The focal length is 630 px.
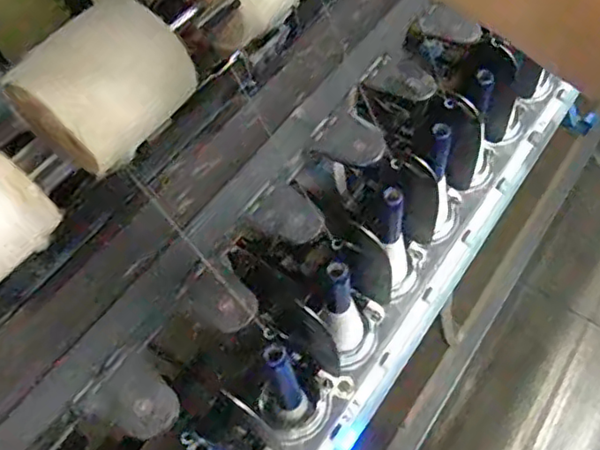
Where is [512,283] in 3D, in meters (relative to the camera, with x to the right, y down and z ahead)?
(0.473, 0.131, 1.341)

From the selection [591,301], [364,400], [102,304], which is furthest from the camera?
[591,301]

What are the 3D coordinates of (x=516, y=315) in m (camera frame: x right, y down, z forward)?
(0.480, 0.202, 1.332)

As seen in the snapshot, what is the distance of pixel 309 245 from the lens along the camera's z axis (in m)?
0.435

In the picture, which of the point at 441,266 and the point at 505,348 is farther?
the point at 505,348

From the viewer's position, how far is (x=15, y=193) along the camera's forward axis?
190 mm

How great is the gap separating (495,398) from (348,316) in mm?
901

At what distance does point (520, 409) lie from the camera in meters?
1.242

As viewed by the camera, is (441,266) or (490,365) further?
(490,365)

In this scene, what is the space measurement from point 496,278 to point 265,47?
3.681ft

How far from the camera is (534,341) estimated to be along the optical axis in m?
1.316

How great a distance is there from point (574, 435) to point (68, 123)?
123.8cm

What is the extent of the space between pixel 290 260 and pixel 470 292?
984mm

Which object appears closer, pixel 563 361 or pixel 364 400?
pixel 364 400

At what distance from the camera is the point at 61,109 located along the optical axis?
20.0cm

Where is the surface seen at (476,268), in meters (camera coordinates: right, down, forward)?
(0.389, 0.097, 1.342)

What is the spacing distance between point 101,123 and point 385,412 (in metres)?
1.105

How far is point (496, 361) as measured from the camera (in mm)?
1296

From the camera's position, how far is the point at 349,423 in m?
0.482

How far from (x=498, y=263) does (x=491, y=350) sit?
193 mm

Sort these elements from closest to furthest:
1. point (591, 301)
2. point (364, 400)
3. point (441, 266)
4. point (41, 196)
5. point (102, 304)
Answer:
point (41, 196), point (102, 304), point (364, 400), point (441, 266), point (591, 301)

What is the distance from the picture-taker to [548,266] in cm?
134.1

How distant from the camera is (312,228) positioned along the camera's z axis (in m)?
0.435
